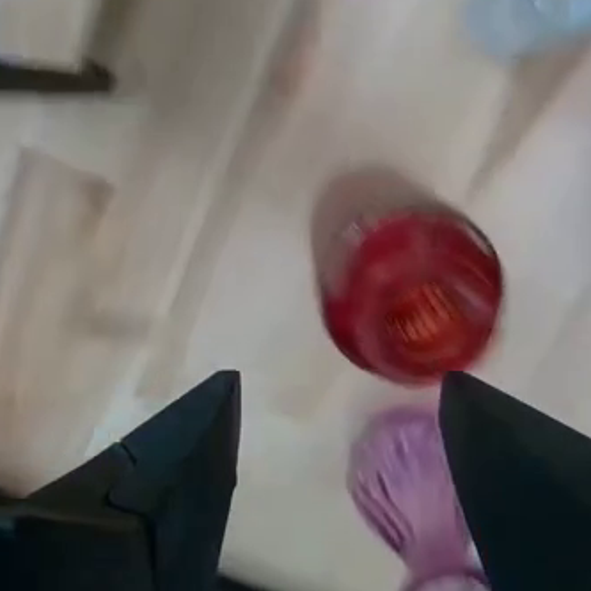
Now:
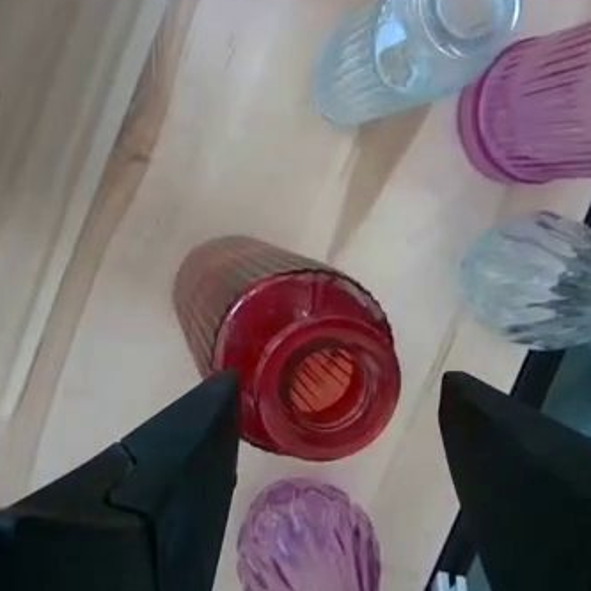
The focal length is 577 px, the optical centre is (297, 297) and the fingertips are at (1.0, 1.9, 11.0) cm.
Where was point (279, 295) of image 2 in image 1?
[396, 231]
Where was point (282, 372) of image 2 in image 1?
[389, 304]
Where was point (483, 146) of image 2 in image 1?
out of view
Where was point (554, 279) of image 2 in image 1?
out of view
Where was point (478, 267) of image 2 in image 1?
out of view
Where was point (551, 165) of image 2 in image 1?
out of view
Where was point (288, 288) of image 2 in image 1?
[405, 225]
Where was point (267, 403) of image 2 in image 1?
[372, 331]
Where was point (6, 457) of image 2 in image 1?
[161, 348]
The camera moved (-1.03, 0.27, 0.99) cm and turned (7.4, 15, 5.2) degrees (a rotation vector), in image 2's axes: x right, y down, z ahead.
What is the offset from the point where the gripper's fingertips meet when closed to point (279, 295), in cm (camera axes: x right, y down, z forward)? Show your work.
In image 1: (396, 231)
Lens distortion: small
Corrected for the turn = (396, 231) rotated by (-7.4, -15, -5.2) degrees = (241, 305)
Parallax in x = 241 - 279 = -38 px
Pixels from centre = 241 - 297 = -56 px
Depth = (focal length * move right - pixels from centre * move ahead) / parallax = (577 * (-1.03) - (-56) * 0.99) / (-38) = (-594.31 - (-55.44)) / (-38) = -538.87 / (-38) = 14.2 cm
Right of the camera = (x - centre x) * depth / focal length = (279 - 297) * 14.2 / 577 = -0.4 cm
Down from the camera = (y - centre y) * depth / focal length = (295 - 297) * 14.2 / 577 = 0.0 cm
From the fingertips = (right, down, depth) - fingertips = (-0.4, 0.0, 14.2) - (1.0, 1.9, 11.0) = (-1.4, -1.9, 3.2) cm
Between the fingers? no
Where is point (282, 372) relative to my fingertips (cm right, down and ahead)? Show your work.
In image 1: (389, 304)
Lens distortion: small
Corrected for the turn = (389, 304) rotated by (-7.4, -15, -5.2) degrees = (241, 378)
Parallax in x = 241 - 282 = -41 px
Pixels from centre = 241 - 297 = -56 px
Depth = (focal length * move right - pixels from centre * move ahead) / parallax = (577 * (-1.03) - (-56) * 0.99) / (-41) = (-594.31 - (-55.44)) / (-41) = -538.87 / (-41) = 13.1 cm
Right of the camera = (x - centre x) * depth / focal length = (282 - 297) * 13.1 / 577 = -0.3 cm
Down from the camera = (y - centre y) * depth / focal length = (372 - 297) * 13.1 / 577 = 1.7 cm
From the fingertips = (right, down, depth) - fingertips = (-0.3, 1.7, 13.1) - (1.0, 1.9, 11.0) = (-1.3, -0.2, 2.1) cm
Between the fingers? no
